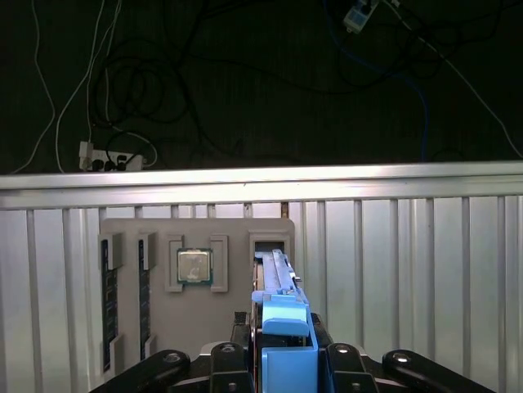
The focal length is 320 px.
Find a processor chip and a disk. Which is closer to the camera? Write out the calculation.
Processor chip: pixel (194, 266), depth ≈ 33.4 cm
Disk: pixel (274, 274), depth ≈ 19.4 cm
Comparison: 19.4 < 33.4
Answer: disk
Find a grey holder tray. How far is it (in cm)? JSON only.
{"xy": [221, 311], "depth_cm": 34.7}
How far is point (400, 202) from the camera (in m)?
0.353
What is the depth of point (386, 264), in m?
0.355
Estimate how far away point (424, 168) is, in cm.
35.0
